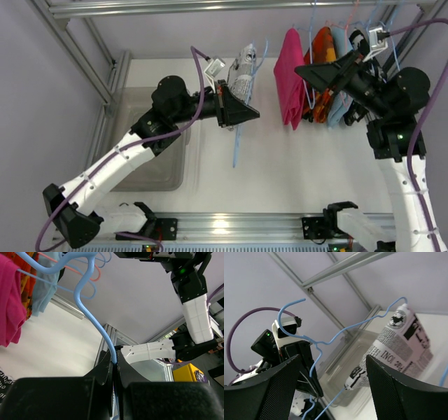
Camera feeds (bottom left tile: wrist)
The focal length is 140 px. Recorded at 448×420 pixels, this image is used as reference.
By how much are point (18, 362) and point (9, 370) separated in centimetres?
3.5

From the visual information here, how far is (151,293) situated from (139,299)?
6.6 cm

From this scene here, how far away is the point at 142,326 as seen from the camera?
83.0cm

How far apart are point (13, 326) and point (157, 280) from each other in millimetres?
585

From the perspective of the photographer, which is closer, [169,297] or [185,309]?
[185,309]

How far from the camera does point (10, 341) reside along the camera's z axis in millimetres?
373

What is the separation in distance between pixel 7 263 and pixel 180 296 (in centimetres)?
35.1

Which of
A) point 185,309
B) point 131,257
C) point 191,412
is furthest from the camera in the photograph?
point 185,309

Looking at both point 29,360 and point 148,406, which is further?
point 29,360

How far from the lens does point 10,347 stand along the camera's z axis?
44.8 cm

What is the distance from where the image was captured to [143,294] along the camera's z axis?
684mm

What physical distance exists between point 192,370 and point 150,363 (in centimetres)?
161.9

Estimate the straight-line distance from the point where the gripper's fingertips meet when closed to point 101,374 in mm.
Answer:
65

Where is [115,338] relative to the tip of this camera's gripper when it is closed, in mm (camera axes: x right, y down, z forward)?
(10, -5, 670)

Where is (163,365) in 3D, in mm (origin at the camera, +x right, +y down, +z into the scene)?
(363, 210, 987)

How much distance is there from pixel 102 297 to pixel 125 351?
352 mm

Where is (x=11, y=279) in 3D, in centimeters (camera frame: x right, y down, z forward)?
(-19.2, -10.6, 25.3)

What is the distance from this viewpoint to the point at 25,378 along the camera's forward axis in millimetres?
35

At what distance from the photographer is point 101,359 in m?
0.640

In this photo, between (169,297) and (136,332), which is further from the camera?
(136,332)

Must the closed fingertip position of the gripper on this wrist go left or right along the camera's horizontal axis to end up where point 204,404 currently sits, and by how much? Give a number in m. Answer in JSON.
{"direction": "right", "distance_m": 0.019}

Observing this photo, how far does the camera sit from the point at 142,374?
2.609 feet

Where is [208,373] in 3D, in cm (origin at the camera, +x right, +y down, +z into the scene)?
(219.6, 85.9, 313.6)

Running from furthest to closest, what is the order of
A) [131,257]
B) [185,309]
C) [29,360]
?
[29,360], [185,309], [131,257]

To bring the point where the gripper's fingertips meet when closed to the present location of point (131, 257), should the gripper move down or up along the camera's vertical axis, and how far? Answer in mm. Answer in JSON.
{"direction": "up", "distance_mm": 150}

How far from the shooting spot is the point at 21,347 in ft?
1.538

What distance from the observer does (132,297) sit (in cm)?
70.3
